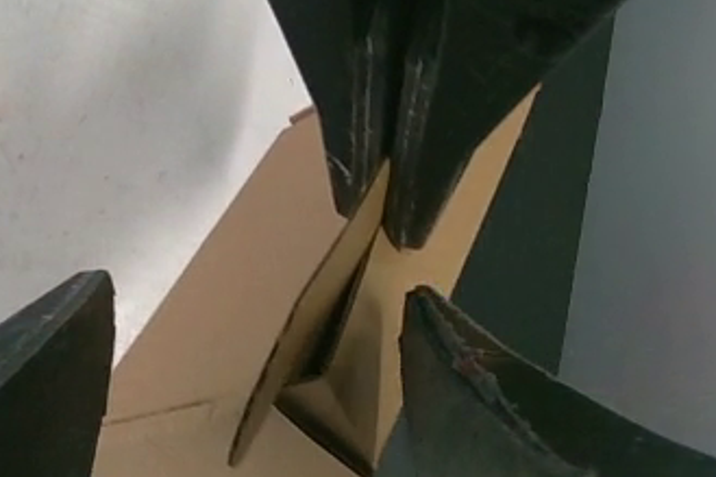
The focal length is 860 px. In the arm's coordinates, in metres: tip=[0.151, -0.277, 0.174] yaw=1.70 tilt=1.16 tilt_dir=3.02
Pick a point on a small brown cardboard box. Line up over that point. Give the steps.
Small brown cardboard box: at (255, 393)
Going straight down, the gripper lands at: (39, 339)
Gap right in the picture ≈ 0.014 m
Gap up in the picture ≈ -0.016 m
Picture right, in the arm's axes = (cos(yaw), sin(yaw)) = (cos(1.70), sin(1.70)) = (-0.129, 0.992)
Picture up, in the arm's axes = (-sin(yaw), cos(yaw)) = (-0.992, -0.129)
Move = gap right · picture right + gap up · picture up = 0.014 · (-0.129, 0.992) + (-0.016) · (-0.992, -0.129) = (0.014, 0.016) m
Target = tip + move = (0.151, -0.277) + (0.014, 0.016) = (0.165, -0.261) m
Distance to move = √(0.014² + 0.016²) = 0.021 m
Lined up already (within 0.02 m)? 0.021 ≥ 0.02, so no
